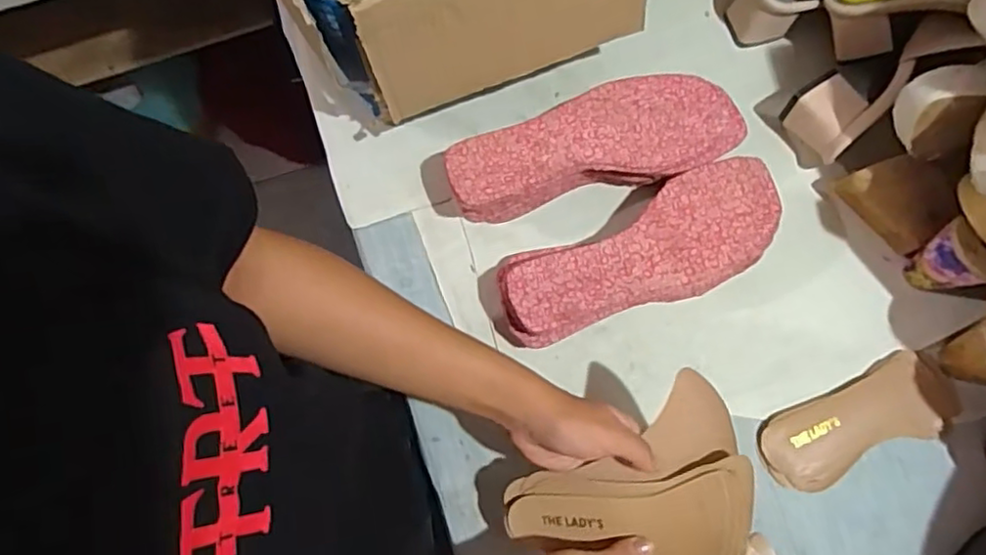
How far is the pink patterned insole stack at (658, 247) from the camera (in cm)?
56.5
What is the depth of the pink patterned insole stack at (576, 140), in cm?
57.9
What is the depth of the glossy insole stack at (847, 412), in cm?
56.9
